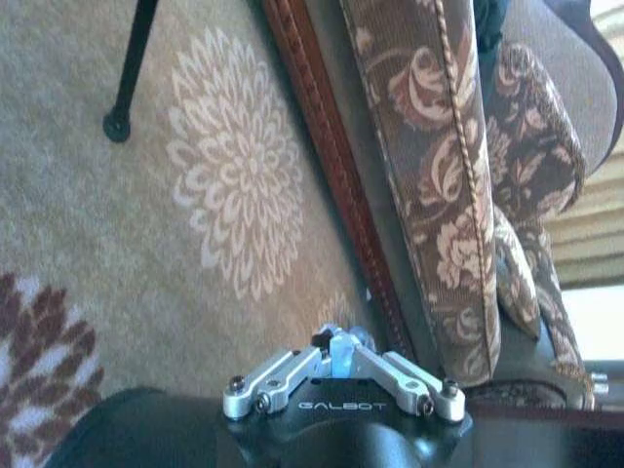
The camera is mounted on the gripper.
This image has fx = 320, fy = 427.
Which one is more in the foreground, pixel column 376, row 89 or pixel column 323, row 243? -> Pixel column 376, row 89.
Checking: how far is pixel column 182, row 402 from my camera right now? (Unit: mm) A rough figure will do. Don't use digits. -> Three hundred seventy-five millimetres.
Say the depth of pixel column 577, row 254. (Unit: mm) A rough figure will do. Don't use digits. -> Two thousand eight hundred thirty-nine millimetres.
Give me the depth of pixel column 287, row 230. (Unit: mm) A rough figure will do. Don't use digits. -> Eight hundred nineteen millimetres.
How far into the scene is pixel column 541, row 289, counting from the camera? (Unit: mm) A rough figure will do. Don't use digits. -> One thousand three hundred seventy-three millimetres.
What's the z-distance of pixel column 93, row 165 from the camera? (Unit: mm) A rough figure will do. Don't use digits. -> Four hundred twenty-three millimetres.
